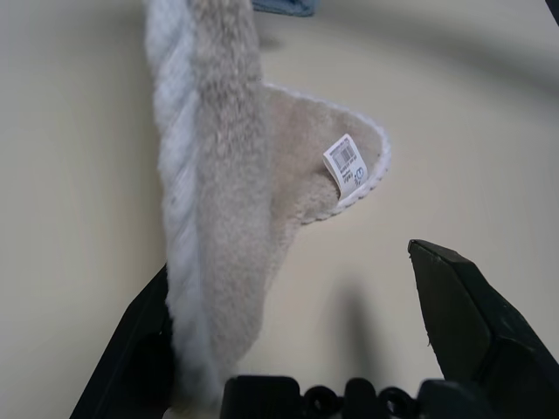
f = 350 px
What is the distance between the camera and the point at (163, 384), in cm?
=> Estimated at 8.0 centimetres.
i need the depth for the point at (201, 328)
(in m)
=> Maybe 0.080 metres.
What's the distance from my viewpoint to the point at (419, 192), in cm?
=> It's about 20.9 centimetres away.
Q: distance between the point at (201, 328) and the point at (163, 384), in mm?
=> Straight line: 15 millimetres.
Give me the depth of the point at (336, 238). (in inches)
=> 7.2 inches or so.
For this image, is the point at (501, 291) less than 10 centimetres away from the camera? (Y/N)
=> N
